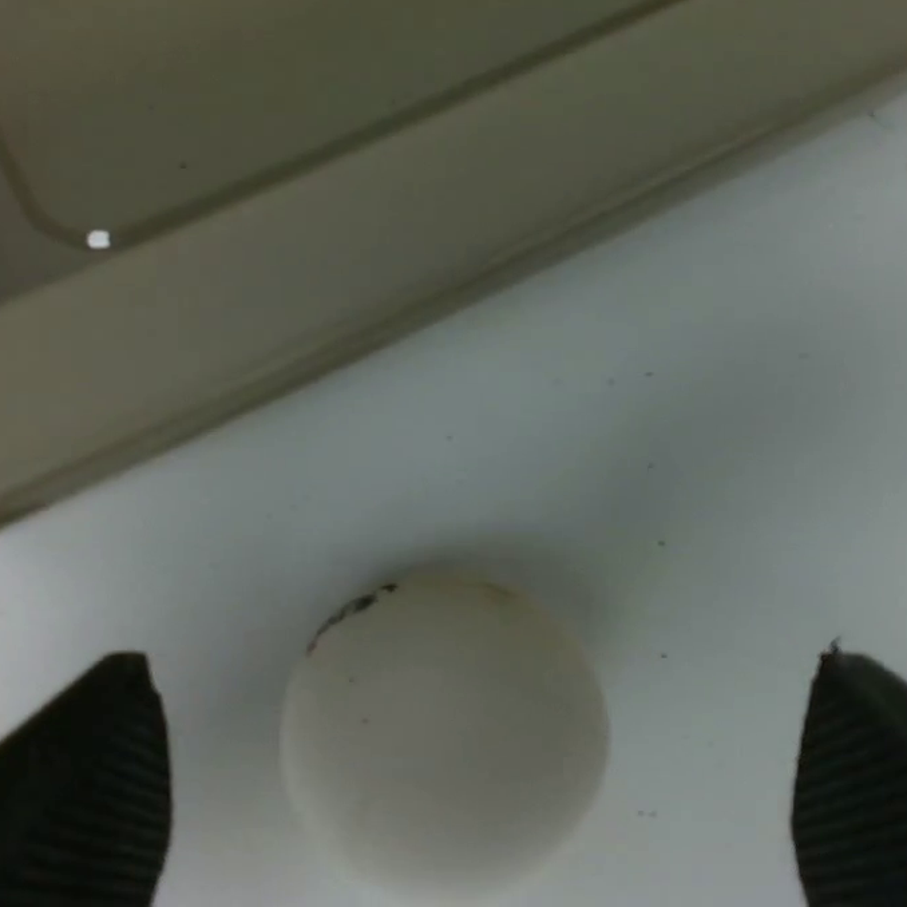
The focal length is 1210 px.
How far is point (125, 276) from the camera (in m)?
0.088
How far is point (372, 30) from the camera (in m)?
0.198
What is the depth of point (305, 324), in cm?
8.8
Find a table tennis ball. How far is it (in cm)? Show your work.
Pixel: (447, 728)
Edge pixels: (340, 862), (542, 611)
Size in pixels = sqrt((542 - 340)^2 + (862 - 611)^2) = 322 px
Real size ≈ 4.2 cm
Distance from the camera = focal length * real size / size in pixels = 1210 * 4.2 / 322 = 15.8 cm
